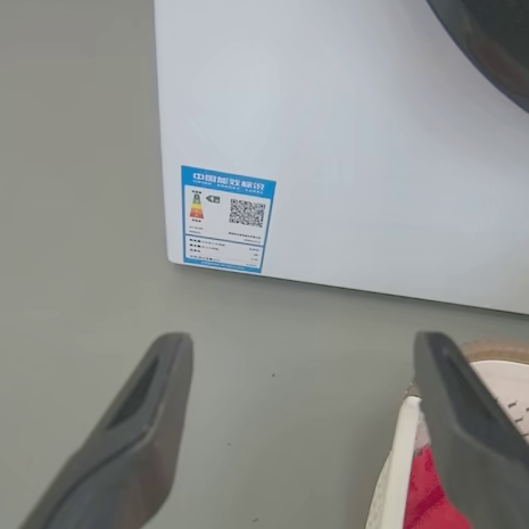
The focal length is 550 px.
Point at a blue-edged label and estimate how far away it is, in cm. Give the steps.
Position in the image: (225, 199)
Edge pixels: (183, 214), (267, 228)
Apparent size = √((267 − 183)² + (228 − 214)²) = 85 px
Physical size ≈ 6.3 cm
Depth = focal length × physical size ÷ apparent size = 550 × 6.3 ÷ 85 = 40.8 cm
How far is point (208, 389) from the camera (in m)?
0.429
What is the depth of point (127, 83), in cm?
63.7
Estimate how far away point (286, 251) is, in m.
0.441
